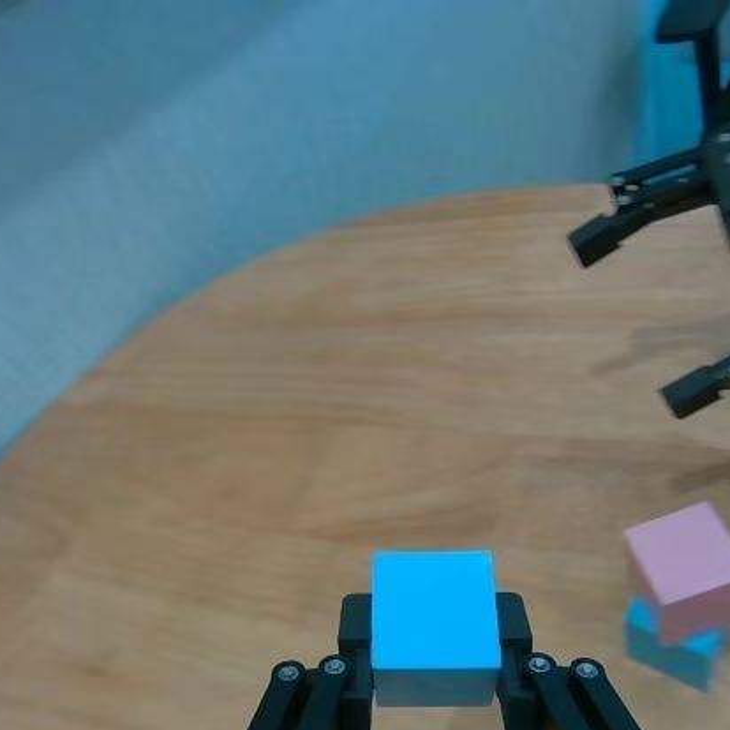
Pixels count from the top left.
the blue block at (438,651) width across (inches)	1
